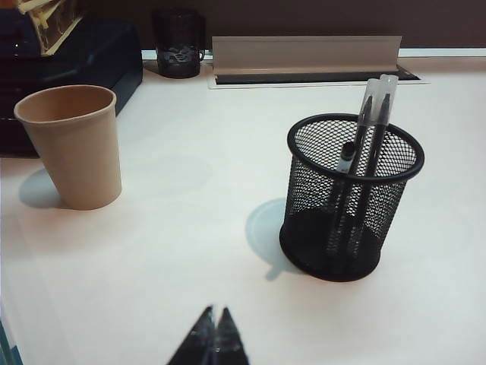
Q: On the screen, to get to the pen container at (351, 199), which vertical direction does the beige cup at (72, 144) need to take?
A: down
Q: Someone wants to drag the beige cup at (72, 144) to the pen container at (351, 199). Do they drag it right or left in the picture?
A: right
